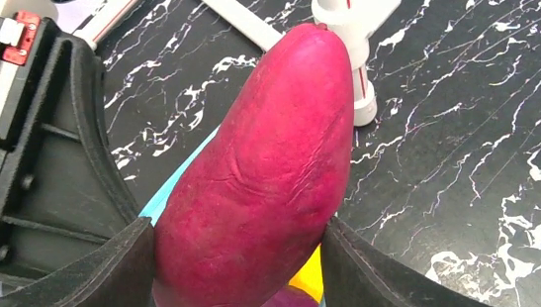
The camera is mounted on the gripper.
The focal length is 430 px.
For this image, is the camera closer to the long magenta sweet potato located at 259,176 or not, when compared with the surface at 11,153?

yes

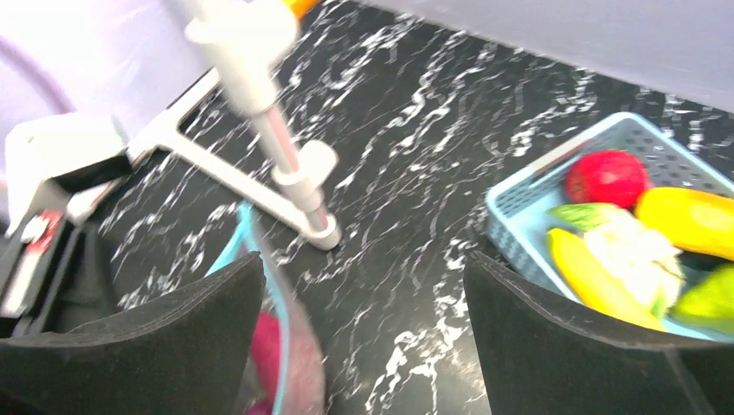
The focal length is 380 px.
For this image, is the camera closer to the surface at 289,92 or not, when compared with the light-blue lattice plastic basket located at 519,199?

no

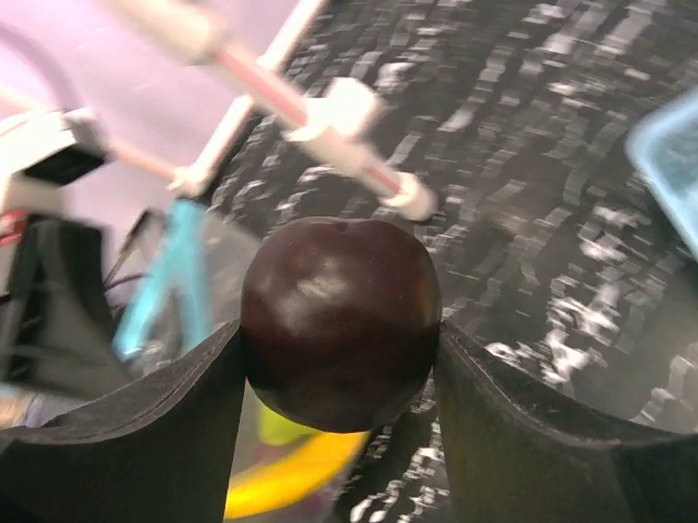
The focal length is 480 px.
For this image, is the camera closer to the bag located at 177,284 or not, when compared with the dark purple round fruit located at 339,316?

no

